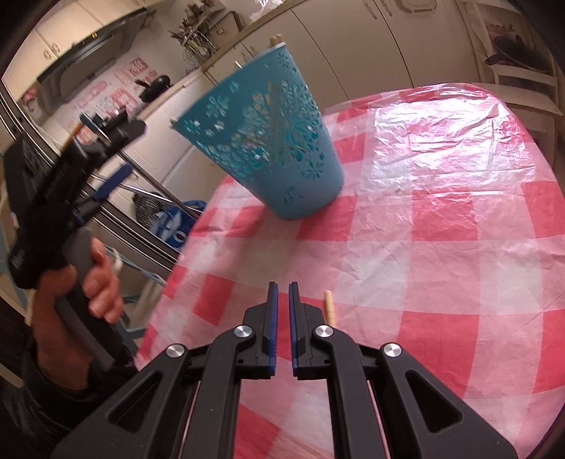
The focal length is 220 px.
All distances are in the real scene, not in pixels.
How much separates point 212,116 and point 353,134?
8.13 inches

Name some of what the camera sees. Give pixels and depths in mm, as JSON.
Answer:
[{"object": "loose chopstick", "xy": [329, 305], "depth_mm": 160}]

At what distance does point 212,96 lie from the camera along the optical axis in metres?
0.122

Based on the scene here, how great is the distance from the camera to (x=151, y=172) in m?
0.972

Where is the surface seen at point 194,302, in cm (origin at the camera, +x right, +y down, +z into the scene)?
(-11.4, 8.4, 25.2)

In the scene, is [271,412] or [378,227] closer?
[271,412]

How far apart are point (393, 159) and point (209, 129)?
0.604 ft

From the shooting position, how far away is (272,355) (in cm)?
7.1

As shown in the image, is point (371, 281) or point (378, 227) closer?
point (371, 281)

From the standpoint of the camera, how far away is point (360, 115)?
0.928 ft

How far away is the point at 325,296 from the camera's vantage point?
16.8 centimetres

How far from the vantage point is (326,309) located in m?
0.160

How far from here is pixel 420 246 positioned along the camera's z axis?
0.142m

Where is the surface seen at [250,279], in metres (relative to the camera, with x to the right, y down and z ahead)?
(-0.035, 0.045, 0.223)

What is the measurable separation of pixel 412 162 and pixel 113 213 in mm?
684

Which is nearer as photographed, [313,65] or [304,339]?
[304,339]

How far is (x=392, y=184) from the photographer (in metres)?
0.188

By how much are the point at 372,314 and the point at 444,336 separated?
2.19 inches
